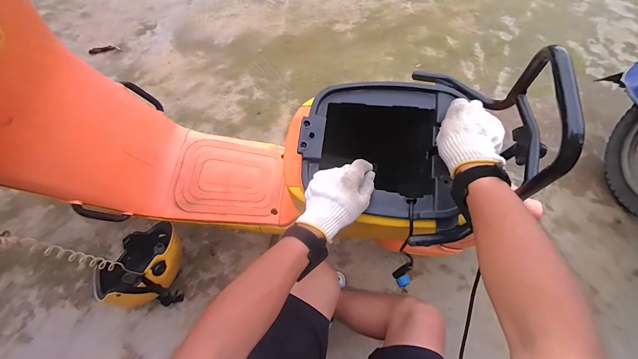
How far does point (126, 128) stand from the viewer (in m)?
0.696

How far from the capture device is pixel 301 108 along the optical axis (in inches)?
22.89

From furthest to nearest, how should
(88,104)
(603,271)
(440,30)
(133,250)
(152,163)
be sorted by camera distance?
(440,30)
(603,271)
(133,250)
(152,163)
(88,104)

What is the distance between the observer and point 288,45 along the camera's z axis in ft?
4.926

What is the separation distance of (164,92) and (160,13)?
620 mm

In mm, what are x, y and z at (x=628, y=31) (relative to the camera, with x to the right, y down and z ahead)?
(1804, -861, 1694)

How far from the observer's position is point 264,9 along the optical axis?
1.605 m

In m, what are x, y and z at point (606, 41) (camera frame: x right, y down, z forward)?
(1.591, -0.762, 1.604)

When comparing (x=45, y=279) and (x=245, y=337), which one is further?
(x=45, y=279)

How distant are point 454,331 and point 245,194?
2.729 ft

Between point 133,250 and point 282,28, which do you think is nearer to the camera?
point 133,250

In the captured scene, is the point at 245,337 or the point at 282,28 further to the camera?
the point at 282,28

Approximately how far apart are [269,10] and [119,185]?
1313 mm

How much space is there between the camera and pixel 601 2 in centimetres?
174.2

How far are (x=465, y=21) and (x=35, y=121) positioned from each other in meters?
1.917

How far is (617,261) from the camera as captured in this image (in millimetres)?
1076

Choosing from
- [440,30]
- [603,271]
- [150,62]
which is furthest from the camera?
[440,30]

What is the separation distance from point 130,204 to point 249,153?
337 mm

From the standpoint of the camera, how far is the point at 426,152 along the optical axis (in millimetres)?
534

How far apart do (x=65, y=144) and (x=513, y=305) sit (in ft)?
2.524

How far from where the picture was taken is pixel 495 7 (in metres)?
1.718

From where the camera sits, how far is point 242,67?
1.437m

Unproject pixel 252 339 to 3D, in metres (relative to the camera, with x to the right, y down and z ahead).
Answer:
(-0.075, 0.181, 0.328)
